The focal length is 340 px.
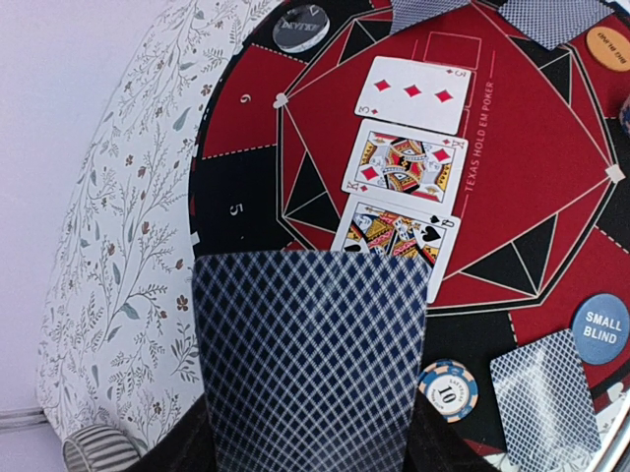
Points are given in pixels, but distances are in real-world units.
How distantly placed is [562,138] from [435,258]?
0.133m

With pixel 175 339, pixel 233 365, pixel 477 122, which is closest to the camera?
pixel 233 365

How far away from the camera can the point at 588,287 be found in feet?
0.563

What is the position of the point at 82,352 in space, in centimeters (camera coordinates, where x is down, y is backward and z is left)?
(17.1, -37.7, 32.6)

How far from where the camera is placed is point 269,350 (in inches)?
2.78

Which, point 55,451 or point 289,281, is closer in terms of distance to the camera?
point 289,281

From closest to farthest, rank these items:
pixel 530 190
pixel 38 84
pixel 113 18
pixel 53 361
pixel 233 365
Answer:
pixel 233 365, pixel 530 190, pixel 38 84, pixel 113 18, pixel 53 361

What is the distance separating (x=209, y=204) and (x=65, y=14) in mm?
382

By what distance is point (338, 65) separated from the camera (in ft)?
0.910

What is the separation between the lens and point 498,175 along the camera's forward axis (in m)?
0.210

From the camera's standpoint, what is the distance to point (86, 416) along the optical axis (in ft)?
1.186

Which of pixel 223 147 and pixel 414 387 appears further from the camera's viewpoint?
pixel 223 147

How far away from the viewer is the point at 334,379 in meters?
0.071

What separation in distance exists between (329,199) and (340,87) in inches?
4.00

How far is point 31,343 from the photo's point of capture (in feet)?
1.427

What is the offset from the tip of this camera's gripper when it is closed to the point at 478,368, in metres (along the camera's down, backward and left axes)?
(0.040, -0.100, -0.111)

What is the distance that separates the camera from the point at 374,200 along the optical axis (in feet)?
0.797

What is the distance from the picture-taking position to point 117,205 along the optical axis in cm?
38.1

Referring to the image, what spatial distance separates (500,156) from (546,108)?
0.192ft

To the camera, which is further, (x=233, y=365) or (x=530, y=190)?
(x=530, y=190)

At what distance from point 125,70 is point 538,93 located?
0.559 metres

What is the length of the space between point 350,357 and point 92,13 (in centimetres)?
56.3

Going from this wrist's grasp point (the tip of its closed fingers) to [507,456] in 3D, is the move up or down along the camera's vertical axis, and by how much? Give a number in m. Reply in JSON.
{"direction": "down", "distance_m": 0.107}

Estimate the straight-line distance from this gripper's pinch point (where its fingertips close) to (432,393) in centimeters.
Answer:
13.6

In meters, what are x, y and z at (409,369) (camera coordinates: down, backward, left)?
(0.032, -0.071, -0.023)

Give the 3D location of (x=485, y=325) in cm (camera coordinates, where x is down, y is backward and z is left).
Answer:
(6.3, -19.8, -11.5)

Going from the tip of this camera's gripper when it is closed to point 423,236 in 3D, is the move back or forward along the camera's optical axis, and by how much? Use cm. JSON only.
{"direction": "forward", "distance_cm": 13.1}
